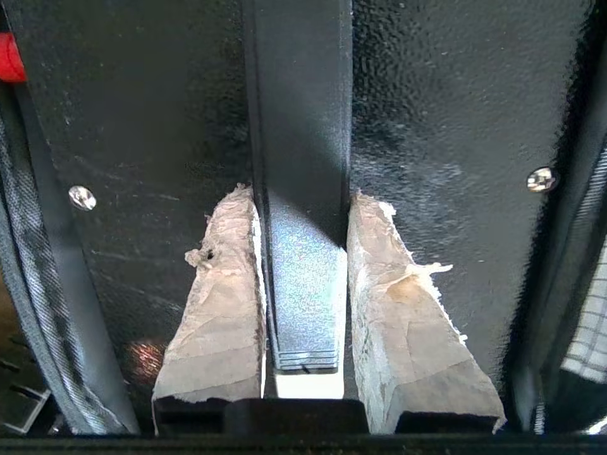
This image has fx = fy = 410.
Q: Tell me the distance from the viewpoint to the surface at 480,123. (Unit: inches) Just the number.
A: 5.9
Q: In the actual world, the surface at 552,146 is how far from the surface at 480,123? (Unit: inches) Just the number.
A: 1.1
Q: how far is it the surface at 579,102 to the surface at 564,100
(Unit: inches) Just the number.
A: 0.2
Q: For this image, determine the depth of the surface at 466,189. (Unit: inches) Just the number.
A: 6.3
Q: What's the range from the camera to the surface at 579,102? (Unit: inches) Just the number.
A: 5.7
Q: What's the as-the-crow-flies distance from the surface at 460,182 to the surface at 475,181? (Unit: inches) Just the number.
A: 0.2
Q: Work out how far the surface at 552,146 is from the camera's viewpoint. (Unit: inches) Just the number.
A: 6.0
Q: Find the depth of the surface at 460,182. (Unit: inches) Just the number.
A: 6.3
